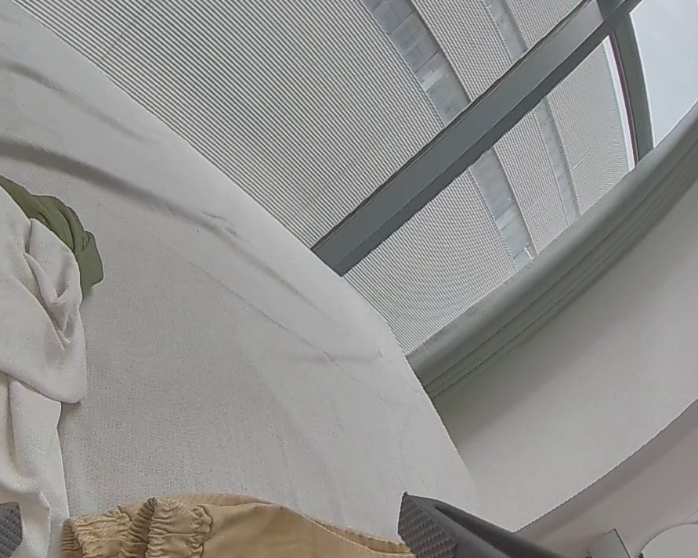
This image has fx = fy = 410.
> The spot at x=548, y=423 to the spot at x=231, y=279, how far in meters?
1.891 m
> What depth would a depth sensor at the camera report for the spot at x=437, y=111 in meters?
1.468 m
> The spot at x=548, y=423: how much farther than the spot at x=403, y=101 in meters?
0.519 m
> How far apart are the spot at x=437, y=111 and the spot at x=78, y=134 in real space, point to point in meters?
1.301 m
